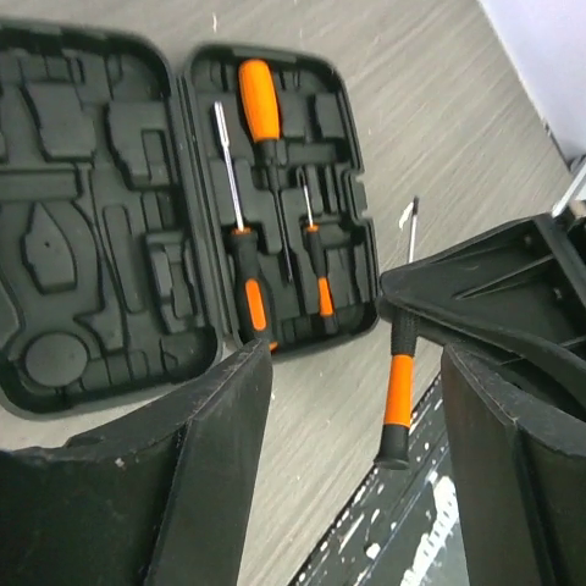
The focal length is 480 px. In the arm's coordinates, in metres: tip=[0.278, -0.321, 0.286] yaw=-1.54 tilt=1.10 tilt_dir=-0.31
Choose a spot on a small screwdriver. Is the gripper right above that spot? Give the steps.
Small screwdriver: at (256, 326)
Where the gripper would land: (174, 348)
Offset right in the image ≈ 0.055 m
Offset up in the image ≈ 0.017 m
Image right, in the arm's axes = (cos(yaw), sin(yaw)) = (cos(-1.54), sin(-1.54)) = (0.031, -1.000)
Image up, in the arm's axes = (-sin(yaw), cos(yaw)) = (1.000, 0.031)
Move = offset right × image right + offset up × image up = 0.055 × (0.031, -1.000) + 0.017 × (1.000, 0.031) = (0.019, -0.054) m
Goal = tip + move = (0.278, -0.321) + (0.019, -0.054) = (0.297, -0.375) m
Distance to move = √(0.019² + (-0.054)²) = 0.057 m
Lined up (within 0.02 m)? 0.057 ≥ 0.02, so no
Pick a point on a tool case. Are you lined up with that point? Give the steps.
Tool case: at (101, 210)
Where the gripper would land: (174, 348)
Offset right in the image ≈ -0.056 m
Offset up in the image ≈ 0.097 m
Image right, in the arm's axes = (cos(yaw), sin(yaw)) = (cos(-1.54), sin(-1.54)) = (0.031, -1.000)
Image up, in the arm's axes = (-sin(yaw), cos(yaw)) = (1.000, 0.031)
Move = offset right × image right + offset up × image up = -0.056 × (0.031, -1.000) + 0.097 × (1.000, 0.031) = (0.095, 0.059) m
Goal = tip + move = (0.278, -0.321) + (0.095, 0.059) = (0.373, -0.262) m
Distance to move = √(0.095² + 0.059²) = 0.112 m
Lined up (within 0.02 m)? 0.112 ≥ 0.02, so no
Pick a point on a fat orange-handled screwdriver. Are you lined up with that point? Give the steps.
Fat orange-handled screwdriver: at (256, 84)
Where the gripper would land: (174, 348)
Offset right in the image ≈ 0.045 m
Offset up in the image ≈ 0.211 m
Image right, in the arm's axes = (cos(yaw), sin(yaw)) = (cos(-1.54), sin(-1.54)) = (0.031, -1.000)
Image up, in the arm's axes = (-sin(yaw), cos(yaw)) = (1.000, 0.031)
Move = offset right × image right + offset up × image up = 0.045 × (0.031, -1.000) + 0.211 × (1.000, 0.031) = (0.212, -0.038) m
Goal = tip + move = (0.278, -0.321) + (0.212, -0.038) = (0.490, -0.359) m
Distance to move = √(0.212² + (-0.038)²) = 0.215 m
Lined up (within 0.02 m)? 0.215 ≥ 0.02, so no
